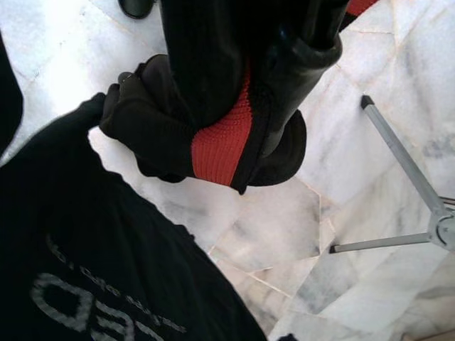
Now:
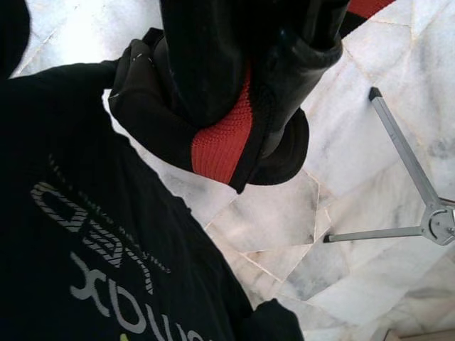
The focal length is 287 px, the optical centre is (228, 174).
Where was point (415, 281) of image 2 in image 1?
[424, 282]
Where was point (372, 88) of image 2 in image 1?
[363, 96]
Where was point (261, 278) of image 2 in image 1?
[271, 296]
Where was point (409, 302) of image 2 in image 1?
[421, 303]
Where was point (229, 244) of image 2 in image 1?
[236, 265]
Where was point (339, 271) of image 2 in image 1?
[348, 280]
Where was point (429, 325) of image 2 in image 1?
[443, 325]
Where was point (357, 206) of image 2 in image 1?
[359, 213]
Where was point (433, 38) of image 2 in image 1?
[416, 42]
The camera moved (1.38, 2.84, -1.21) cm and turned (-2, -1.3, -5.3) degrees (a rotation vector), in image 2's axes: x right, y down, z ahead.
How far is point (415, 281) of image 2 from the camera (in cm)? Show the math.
Match in image 1: (424, 282)
Lens distortion: small
Corrected for the turn = (424, 282) rotated by (2, 1.3, 5.3) degrees = (420, 290)
Disparity in y = 290 - 281 = 9 px, too small to triangulate
Depth by eye ≈ 111.6 cm
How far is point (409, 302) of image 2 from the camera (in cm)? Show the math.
Match in image 1: (421, 303)
Lens distortion: small
Corrected for the turn = (421, 303) rotated by (2, 1.3, 5.3) degrees = (415, 310)
Disparity in y = 310 - 302 = 8 px, too small to triangulate
Depth by eye ≈ 115.5 cm
